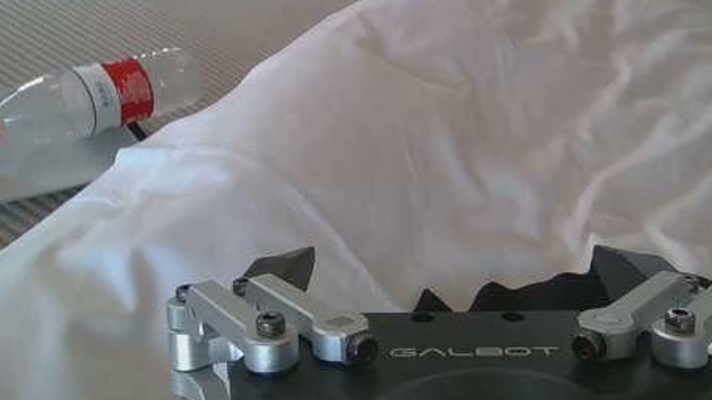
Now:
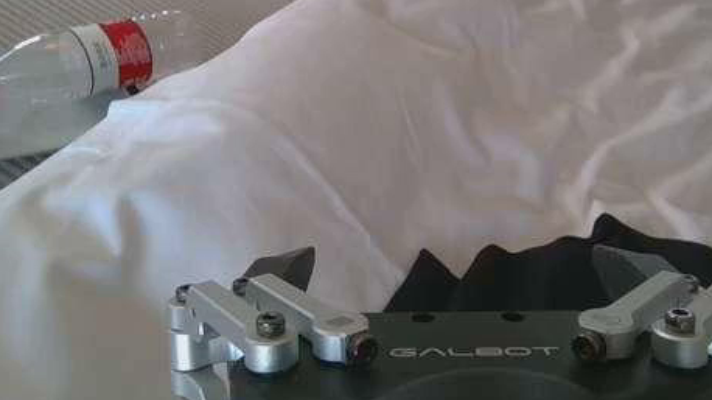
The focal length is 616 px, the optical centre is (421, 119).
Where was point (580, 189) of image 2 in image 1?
[577, 221]
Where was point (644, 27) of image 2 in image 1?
[636, 53]
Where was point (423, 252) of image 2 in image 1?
[425, 292]
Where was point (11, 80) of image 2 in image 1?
[15, 121]
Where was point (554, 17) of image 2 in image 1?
[547, 48]
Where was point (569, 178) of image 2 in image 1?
[566, 210]
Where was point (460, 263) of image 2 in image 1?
[462, 302]
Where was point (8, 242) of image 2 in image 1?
[26, 300]
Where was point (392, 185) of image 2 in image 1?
[394, 227]
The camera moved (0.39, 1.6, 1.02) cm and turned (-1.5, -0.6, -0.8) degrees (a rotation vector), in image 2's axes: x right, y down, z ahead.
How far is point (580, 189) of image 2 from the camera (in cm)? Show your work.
In image 1: (577, 221)
Lens distortion: small
Corrected for the turn = (577, 221) rotated by (1.5, 0.6, 0.8) degrees = (582, 207)
Shift in y = 207 - 189 = 18 px
Pixels from centre = 207 - 119 = 88 px
Depth = (focal length · move down - pixels from centre · move ahead) / shift = (616 · 1.6 - 88 · 1.02) / 18 = (985.6 - 89.76) / 18 = 895.84 / 18 = 49.8 cm
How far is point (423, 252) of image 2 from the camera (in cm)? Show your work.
In image 1: (425, 292)
Lens distortion: small
Corrected for the turn = (425, 292) rotated by (1.5, 0.6, 0.8) degrees = (429, 275)
Shift in y = 275 - 252 = 23 px
Pixels from centre = 275 - 119 = 156 px
Depth = (focal length · move down - pixels from centre · move ahead) / shift = (616 · 1.6 - 156 · 1.02) / 23 = (985.6 - 159.12) / 23 = 826.48 / 23 = 35.9 cm
